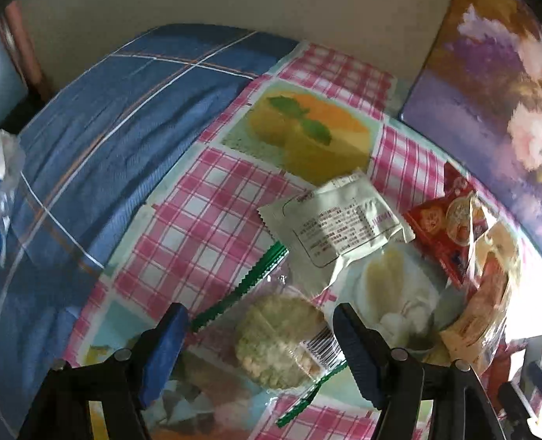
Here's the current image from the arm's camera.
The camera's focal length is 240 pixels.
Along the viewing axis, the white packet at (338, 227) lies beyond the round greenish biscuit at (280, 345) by 3.4 centimetres.
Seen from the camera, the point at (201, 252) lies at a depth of 14.0 centimetres.
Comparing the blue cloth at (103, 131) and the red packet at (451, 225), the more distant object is the blue cloth.
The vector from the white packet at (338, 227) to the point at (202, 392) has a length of 12.4 centimetres.
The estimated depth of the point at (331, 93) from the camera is 22.5 centimetres.
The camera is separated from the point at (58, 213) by 13.9 centimetres.
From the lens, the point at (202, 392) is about 10.5 centimetres away.
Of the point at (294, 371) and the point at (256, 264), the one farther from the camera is the point at (256, 264).
